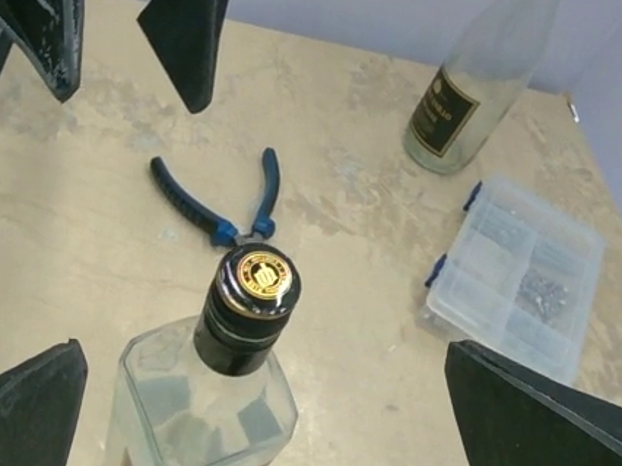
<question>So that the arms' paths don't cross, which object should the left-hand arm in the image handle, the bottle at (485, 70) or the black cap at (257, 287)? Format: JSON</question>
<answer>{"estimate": "the black cap"}</answer>
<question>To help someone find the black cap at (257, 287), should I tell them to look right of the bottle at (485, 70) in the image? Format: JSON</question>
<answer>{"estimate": "no"}</answer>
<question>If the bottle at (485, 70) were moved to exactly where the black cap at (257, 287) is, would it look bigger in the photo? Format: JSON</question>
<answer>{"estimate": "yes"}</answer>
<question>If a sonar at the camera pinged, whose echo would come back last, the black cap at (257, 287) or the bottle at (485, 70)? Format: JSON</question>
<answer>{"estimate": "the bottle"}</answer>
